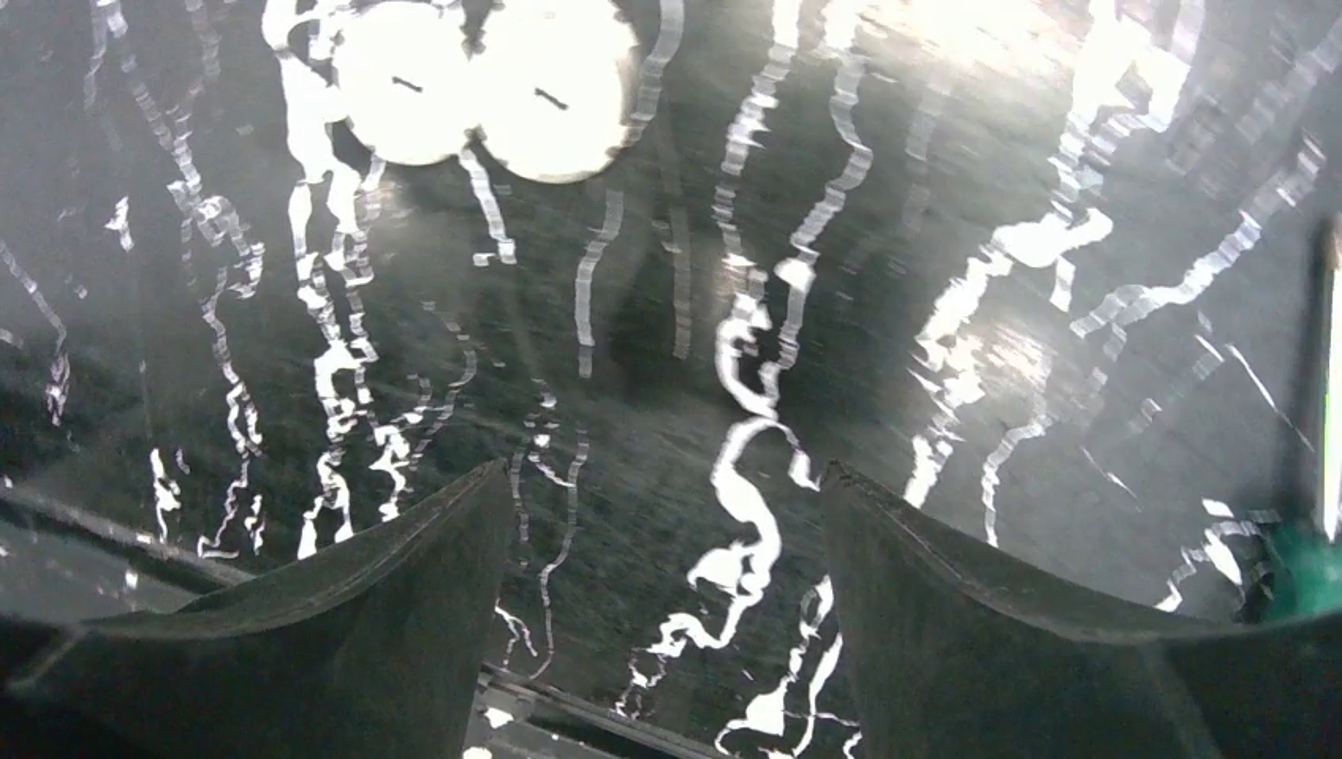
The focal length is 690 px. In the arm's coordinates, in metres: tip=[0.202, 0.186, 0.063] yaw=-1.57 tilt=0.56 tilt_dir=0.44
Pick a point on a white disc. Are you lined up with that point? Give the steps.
White disc: pixel (402, 71)
Where the gripper would land: (709, 390)
Gap right in the picture ~ -0.083 m
Gap up in the picture ~ 0.084 m
Picture right, in the arm's axes = (cos(yaw), sin(yaw)) = (cos(-1.57), sin(-1.57)) = (0.001, -1.000)
Picture up, in the arm's axes = (-sin(yaw), cos(yaw)) = (1.000, 0.001)
Move = gap right * picture right + gap up * picture up = -0.083 * (0.001, -1.000) + 0.084 * (1.000, 0.001) = (0.084, 0.083) m
Target = tip + move = (0.202, 0.186) + (0.084, 0.083) = (0.286, 0.269) m
Distance to move = sqrt(0.084**2 + 0.083**2) = 0.118 m
Lined up (within 0.02 m)? 0.118 >= 0.02, so no
